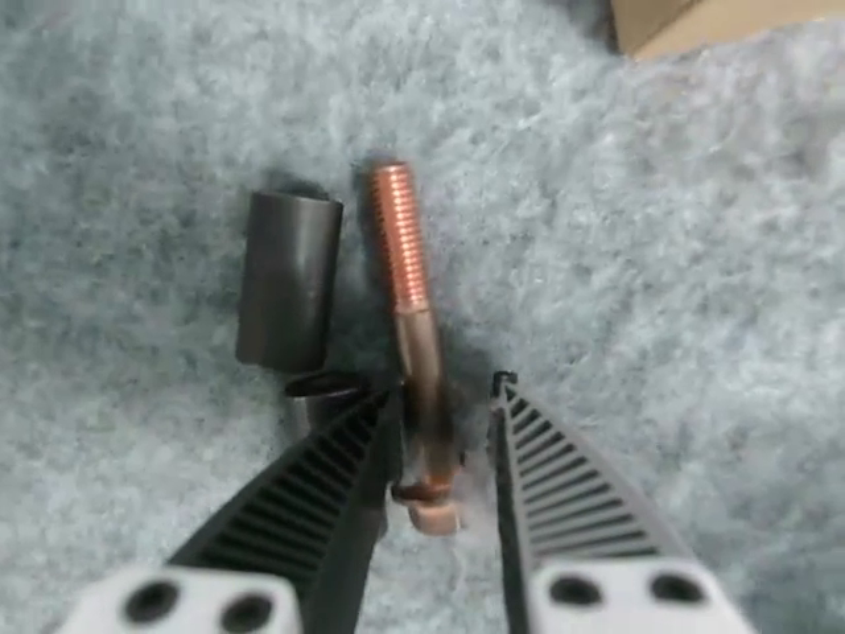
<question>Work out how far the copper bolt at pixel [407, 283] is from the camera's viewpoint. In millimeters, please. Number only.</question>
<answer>119</answer>
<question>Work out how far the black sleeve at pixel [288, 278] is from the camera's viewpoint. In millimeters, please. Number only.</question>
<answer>114</answer>
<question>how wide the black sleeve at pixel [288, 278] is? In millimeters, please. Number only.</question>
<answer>17</answer>
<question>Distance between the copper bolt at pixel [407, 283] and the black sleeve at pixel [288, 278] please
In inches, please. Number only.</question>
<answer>1</answer>
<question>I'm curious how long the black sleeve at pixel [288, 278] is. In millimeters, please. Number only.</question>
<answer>34</answer>
